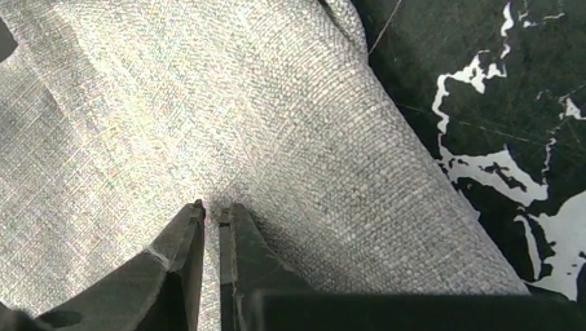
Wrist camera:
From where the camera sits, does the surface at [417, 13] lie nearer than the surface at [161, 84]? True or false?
true
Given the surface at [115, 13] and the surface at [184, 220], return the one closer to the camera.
the surface at [184, 220]
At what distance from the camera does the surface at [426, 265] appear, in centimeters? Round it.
about 12 cm
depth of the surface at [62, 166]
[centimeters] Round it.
about 18 cm
